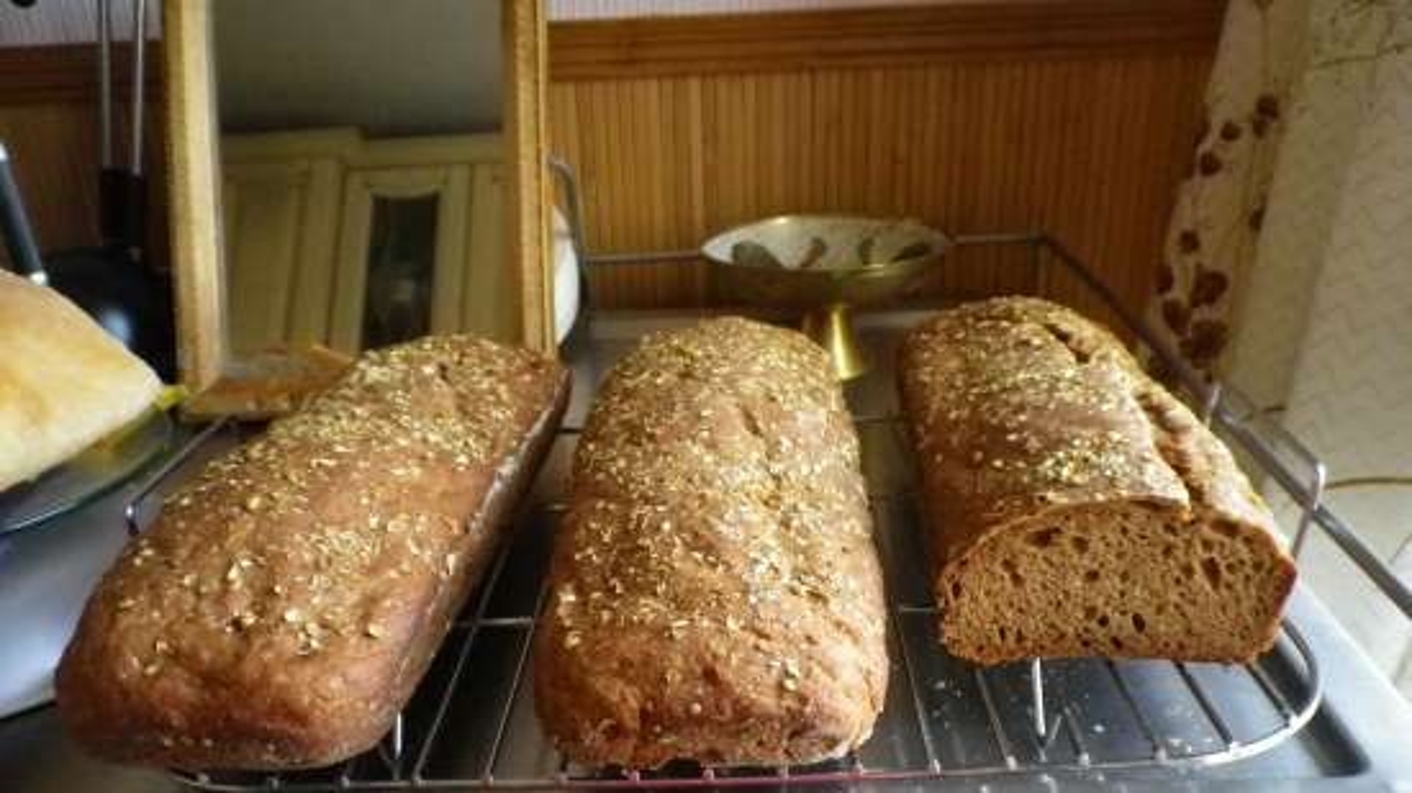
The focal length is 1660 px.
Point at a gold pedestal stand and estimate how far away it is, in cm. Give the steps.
Location: (822, 270)
Opposite edges: (714, 273), (940, 257)
Size in the image = √((940 − 714)² + (273 − 257)²) = 227 px
Actual size ≈ 11.5 cm
Depth = focal length × actual size / size in the image = 1660 × 11.5 / 227 = 84.1 cm
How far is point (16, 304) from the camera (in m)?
0.701
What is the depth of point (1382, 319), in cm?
67.6
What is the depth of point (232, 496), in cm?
59.6
